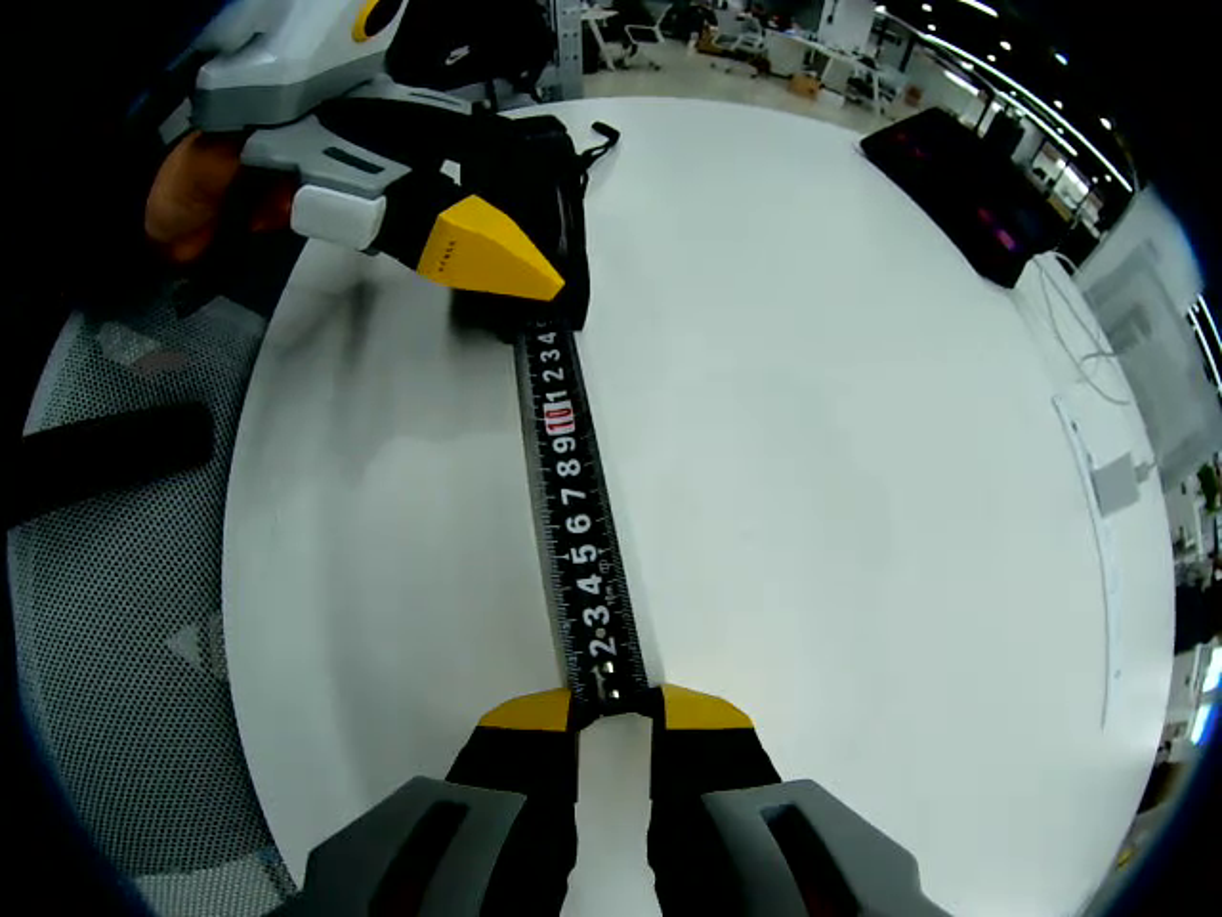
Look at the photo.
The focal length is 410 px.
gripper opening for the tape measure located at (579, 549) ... 0.022 m.
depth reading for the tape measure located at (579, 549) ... 0.120 m.
